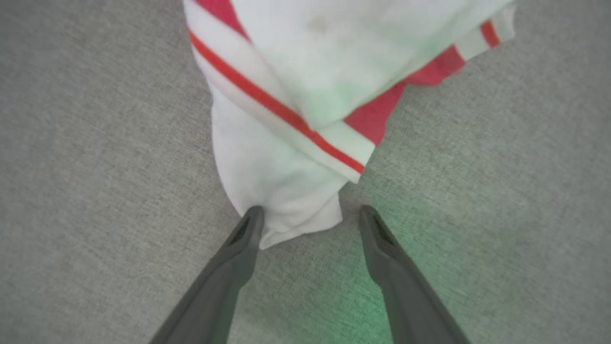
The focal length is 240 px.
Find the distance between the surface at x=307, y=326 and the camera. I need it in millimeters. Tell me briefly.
Depth: 102 mm.

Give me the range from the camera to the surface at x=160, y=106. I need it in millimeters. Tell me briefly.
97 mm or so.

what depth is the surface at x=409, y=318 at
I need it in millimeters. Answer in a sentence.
I'd say 61 mm.

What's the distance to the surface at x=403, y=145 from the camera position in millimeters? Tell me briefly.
Close to 103 mm.

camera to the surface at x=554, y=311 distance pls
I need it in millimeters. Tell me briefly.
109 mm or so.

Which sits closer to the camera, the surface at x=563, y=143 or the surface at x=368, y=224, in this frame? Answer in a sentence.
The surface at x=368, y=224 is nearer.

